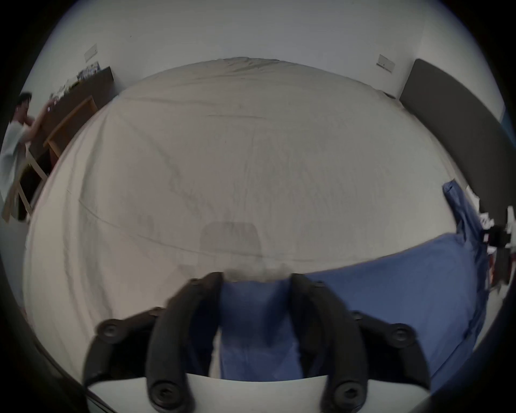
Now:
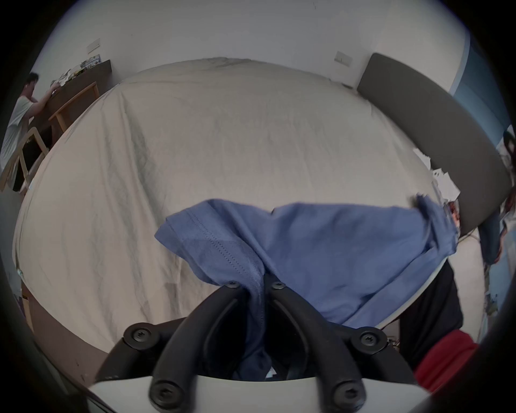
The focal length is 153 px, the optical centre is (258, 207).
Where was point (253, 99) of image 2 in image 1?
[323, 152]
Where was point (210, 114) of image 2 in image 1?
[235, 246]
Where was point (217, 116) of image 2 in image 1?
[256, 263]
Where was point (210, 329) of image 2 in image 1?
on the gripper
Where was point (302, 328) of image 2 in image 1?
on the gripper
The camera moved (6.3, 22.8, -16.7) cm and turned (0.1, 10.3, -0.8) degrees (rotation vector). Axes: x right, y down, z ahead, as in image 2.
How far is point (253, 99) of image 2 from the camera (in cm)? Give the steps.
In image 1: (323, 152)
Lens distortion: too large to triangulate
Depth ≈ 34.9 cm
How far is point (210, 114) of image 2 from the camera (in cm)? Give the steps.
In image 1: (235, 246)
Lens distortion: too large to triangulate
Depth ≈ 27.6 cm
